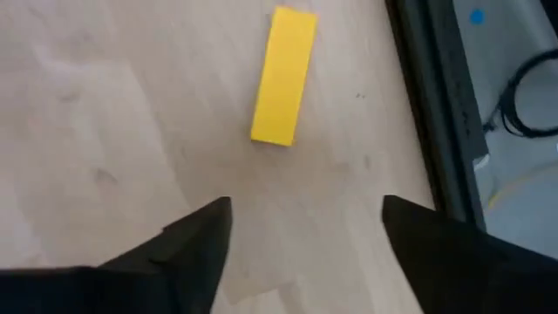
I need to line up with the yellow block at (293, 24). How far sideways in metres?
left by 0.003 m
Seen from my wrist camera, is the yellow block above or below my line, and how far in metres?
up by 0.071 m
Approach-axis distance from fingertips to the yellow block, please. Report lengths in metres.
~0.081 m
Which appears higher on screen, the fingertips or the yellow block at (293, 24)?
the yellow block at (293, 24)
